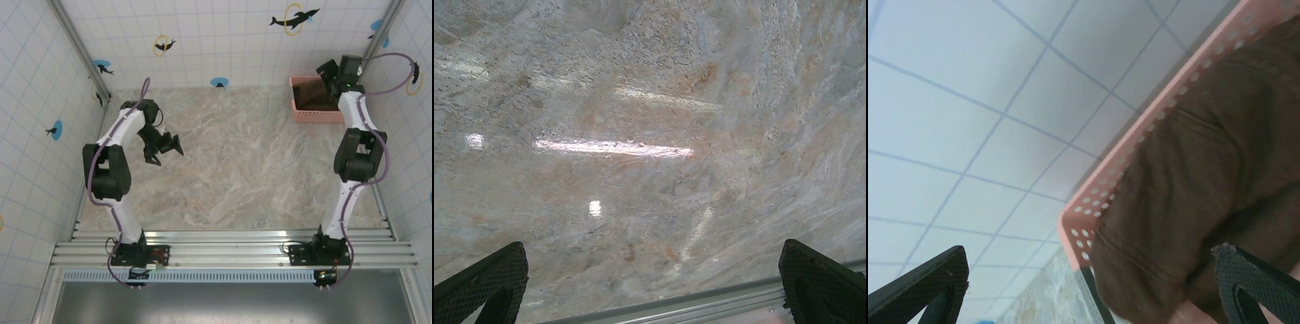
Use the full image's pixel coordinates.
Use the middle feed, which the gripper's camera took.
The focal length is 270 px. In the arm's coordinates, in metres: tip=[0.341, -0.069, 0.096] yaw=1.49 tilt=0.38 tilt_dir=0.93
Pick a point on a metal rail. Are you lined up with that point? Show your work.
Metal rail: at (704, 304)
Spot straight below the gripper: (605, 132)
Offset right in the picture ≈ 0.108 m
Offset up in the picture ≈ -0.323 m
Picture right, in the arm's axes = (cos(yaw), sin(yaw)) = (cos(1.49), sin(1.49)) = (0.081, 0.997)
Picture up, in the arm's axes = (-sin(yaw), cos(yaw)) = (-0.997, 0.081)
Move = offset right × picture right + offset up × picture up = 0.108 × (0.081, 0.997) + (-0.323) × (-0.997, 0.081) = (0.331, 0.082) m
Target = tip + move = (0.341, -0.069) + (0.331, 0.082) = (0.672, 0.013) m
Length of the move = √(0.331² + 0.082²) = 0.341 m
Lined up (within 0.02 m)? 0.341 ≥ 0.02, so no
